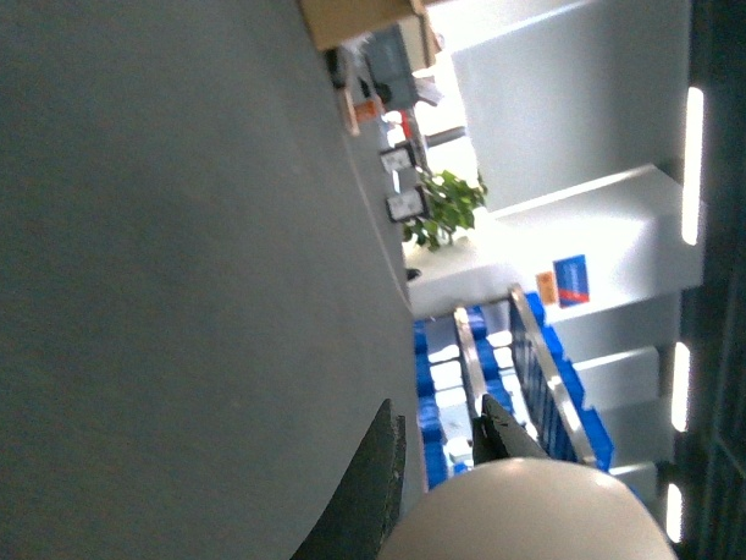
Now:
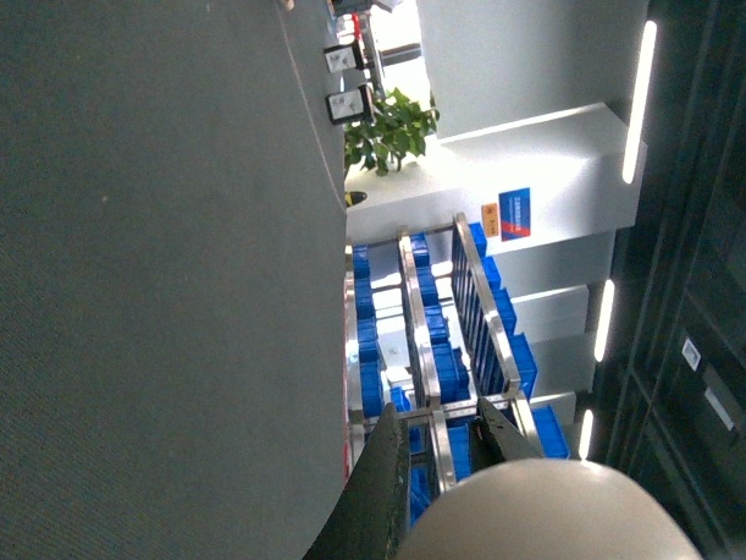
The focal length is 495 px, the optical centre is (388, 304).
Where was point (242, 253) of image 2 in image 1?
[329, 395]
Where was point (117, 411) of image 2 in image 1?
out of view
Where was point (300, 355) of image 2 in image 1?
hidden
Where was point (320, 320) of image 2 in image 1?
hidden
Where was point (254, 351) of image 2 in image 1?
hidden
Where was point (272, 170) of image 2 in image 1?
[348, 296]
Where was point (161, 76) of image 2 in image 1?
[260, 250]
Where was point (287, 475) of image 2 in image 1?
out of view
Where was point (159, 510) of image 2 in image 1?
out of view
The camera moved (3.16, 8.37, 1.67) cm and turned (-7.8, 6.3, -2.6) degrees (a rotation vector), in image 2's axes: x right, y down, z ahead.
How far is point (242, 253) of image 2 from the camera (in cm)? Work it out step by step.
Match in image 1: (329, 395)
Lens distortion: small
Without the rotation = (329, 395) rotated by (7.8, -6.3, 2.6) degrees = (272, 324)
Shift in y = 324 - 253 = 71 px
Pixels from centre = 324 - 304 = 20 px
Depth = (focal length * move down - pixels from centre * move ahead) / shift = (495 * 8.37 - 20 * 1.67) / 71 = (4143.15 - 33.4) / 71 = 4109.75 / 71 = 57.9 cm
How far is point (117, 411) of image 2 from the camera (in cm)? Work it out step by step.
Match in image 1: out of view, so can't triangulate
Depth: about 29.9 cm
